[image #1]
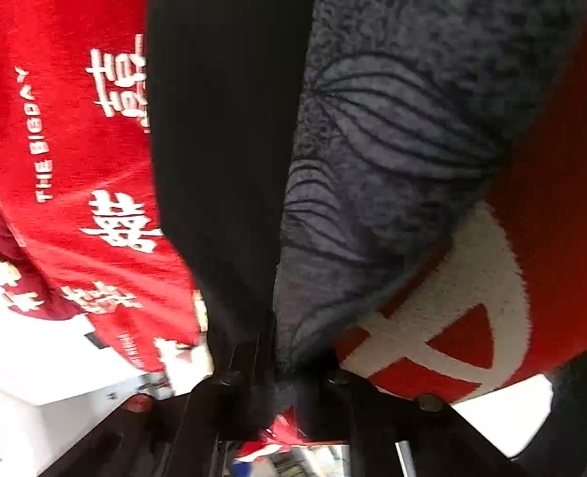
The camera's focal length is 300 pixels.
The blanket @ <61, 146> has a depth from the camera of 17 inches.
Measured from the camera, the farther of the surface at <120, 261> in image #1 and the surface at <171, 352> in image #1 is the surface at <171, 352> in image #1.
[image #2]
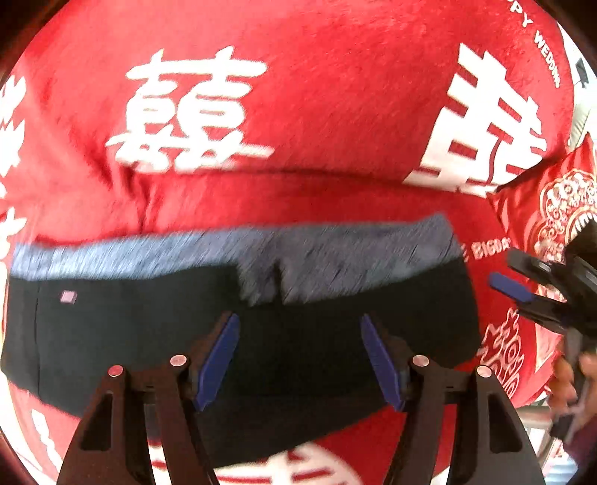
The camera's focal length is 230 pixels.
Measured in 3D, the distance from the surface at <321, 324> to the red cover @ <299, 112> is 8 inches.
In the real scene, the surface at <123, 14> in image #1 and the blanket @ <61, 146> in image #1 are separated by 12 inches, point to point.
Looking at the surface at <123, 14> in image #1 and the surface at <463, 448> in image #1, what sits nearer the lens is the surface at <463, 448> in image #1.
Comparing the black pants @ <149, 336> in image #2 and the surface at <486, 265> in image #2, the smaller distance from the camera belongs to the black pants @ <149, 336> in image #2.
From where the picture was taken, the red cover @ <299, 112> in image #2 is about 7 inches away.
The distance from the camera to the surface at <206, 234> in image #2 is 8 inches.
